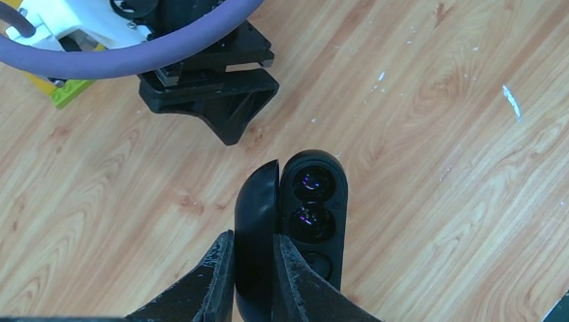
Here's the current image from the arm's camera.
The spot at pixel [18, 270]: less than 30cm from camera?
no
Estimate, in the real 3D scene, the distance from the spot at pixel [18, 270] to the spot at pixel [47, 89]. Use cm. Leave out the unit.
19.7
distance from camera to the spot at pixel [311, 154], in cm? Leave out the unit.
14.3
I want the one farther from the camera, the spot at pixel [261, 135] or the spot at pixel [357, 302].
spot at pixel [261, 135]
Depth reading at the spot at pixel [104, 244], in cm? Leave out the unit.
40.5
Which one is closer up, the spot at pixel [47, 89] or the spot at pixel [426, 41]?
spot at pixel [426, 41]
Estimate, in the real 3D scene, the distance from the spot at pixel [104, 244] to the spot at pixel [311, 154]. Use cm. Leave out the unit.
33.5
